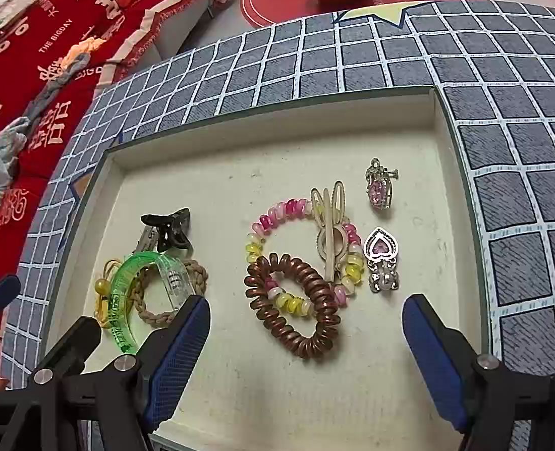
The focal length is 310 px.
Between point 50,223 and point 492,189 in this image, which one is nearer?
point 492,189

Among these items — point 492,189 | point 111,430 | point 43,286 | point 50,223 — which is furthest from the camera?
point 50,223

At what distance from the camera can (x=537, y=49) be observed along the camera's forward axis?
0.180 meters

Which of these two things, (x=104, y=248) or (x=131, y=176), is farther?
(x=131, y=176)

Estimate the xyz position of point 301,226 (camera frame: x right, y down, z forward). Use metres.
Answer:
(0.015, 0.000, 0.185)

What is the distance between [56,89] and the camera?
0.944 m

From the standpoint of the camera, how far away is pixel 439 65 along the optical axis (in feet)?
0.688

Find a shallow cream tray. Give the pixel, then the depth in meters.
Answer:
(435,117), 0.172 meters

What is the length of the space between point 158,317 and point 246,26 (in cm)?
184.2

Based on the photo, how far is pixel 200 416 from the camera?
6.05 inches

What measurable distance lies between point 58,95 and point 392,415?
4.437 feet

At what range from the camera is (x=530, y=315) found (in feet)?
0.376

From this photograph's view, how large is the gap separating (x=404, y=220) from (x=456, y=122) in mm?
88

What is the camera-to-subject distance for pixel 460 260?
5.39 inches

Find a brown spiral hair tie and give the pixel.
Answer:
(298, 304)

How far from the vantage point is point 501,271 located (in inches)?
5.23

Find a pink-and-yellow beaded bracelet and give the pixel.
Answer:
(296, 213)

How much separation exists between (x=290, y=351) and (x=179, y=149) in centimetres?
18.2

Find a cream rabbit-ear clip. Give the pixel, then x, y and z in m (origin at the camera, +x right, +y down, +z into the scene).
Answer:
(330, 228), at (0.028, 0.002, 0.167)

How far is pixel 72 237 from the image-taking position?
23.0cm

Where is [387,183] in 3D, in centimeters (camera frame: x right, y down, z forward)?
(6.1, -2.3, 16.6)
